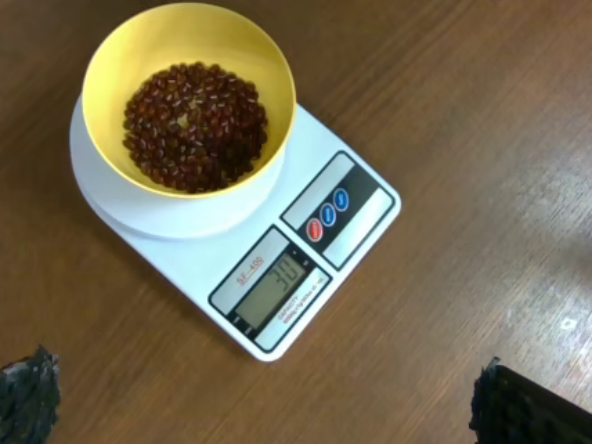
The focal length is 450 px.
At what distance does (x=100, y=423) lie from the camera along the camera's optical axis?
28.7cm

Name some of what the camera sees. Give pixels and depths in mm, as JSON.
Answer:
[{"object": "scale", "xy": [300, 241], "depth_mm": 310}]

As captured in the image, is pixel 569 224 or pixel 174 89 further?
pixel 569 224

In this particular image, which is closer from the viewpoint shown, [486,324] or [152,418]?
[152,418]

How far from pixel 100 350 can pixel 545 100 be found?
396 mm

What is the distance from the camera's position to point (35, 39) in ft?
1.110

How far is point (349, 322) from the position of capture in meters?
0.322

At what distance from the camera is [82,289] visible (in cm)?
30.4

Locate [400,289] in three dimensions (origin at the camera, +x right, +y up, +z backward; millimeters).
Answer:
(76, -50, -331)

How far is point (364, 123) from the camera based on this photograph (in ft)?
1.167

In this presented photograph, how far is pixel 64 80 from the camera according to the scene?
0.334 meters

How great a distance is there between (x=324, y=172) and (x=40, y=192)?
0.671ft

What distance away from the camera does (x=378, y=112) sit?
0.359 m

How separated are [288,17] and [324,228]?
0.182 meters

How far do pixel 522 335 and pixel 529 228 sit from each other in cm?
8.1

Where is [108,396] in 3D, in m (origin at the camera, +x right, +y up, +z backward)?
(-0.125, -0.117, -0.291)

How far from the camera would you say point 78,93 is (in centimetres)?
33.3

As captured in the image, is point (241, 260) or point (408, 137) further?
point (408, 137)
